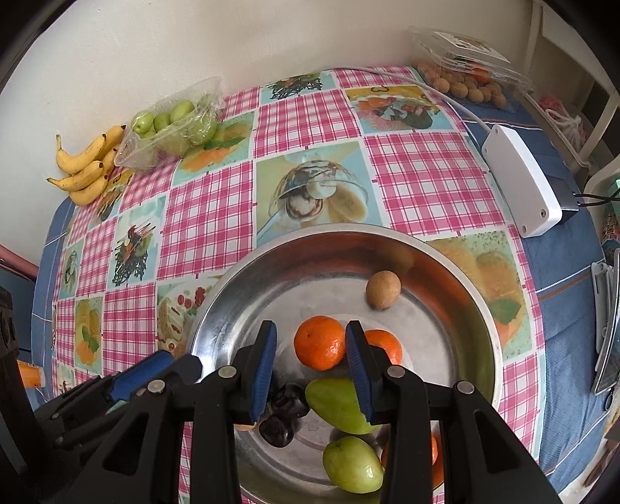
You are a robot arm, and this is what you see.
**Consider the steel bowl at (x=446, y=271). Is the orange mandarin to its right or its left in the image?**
left

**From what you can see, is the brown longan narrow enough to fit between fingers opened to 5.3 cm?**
Yes

